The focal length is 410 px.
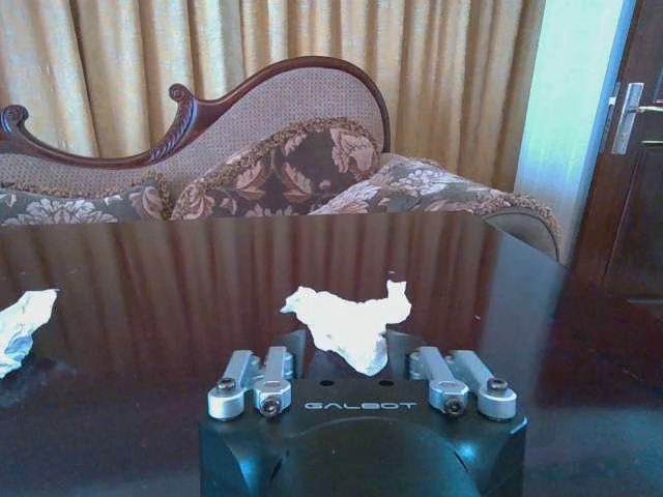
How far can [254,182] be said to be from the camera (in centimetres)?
135.2

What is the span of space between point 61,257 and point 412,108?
6.992ft

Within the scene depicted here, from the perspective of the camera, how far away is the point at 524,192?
1924 millimetres

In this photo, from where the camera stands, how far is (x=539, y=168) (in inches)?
72.03

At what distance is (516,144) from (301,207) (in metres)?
1.65

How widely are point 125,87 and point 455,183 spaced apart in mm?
1642

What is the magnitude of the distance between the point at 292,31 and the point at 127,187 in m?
1.16

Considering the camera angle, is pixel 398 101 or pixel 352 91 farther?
pixel 398 101

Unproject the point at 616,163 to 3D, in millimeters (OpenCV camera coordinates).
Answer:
(1048, -320, 1456)

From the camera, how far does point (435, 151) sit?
2.30 meters

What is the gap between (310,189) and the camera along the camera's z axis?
136.8cm

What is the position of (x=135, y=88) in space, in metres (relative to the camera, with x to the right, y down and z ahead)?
(-0.908, -0.769, 1.898)

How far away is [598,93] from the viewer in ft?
4.88

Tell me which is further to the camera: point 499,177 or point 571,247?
point 499,177

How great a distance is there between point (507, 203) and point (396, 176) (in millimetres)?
478

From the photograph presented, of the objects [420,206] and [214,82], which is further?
[214,82]

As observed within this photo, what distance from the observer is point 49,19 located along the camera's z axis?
1744 millimetres

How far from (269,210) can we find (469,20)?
5.192 feet

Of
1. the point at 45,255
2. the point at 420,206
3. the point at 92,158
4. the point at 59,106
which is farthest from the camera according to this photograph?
the point at 59,106

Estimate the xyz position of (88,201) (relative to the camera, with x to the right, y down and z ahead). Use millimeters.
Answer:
(-792, -165, 1332)

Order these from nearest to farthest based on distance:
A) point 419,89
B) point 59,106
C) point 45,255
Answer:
point 45,255, point 59,106, point 419,89

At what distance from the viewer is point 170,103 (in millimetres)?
1968

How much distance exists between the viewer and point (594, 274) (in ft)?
5.29
